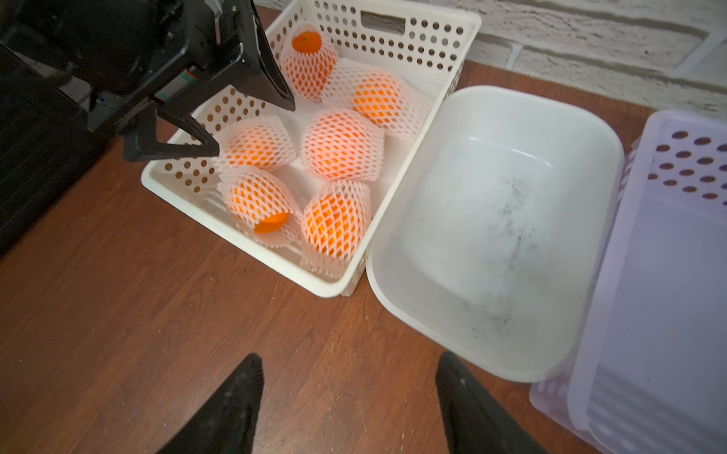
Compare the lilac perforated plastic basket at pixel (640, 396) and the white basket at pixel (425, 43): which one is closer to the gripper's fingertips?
lilac perforated plastic basket
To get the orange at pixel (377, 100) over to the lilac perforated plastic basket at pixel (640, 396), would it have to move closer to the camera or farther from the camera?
closer
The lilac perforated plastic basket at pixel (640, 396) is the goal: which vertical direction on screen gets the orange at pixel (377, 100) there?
down
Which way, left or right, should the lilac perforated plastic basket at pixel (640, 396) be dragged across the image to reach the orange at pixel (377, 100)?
left
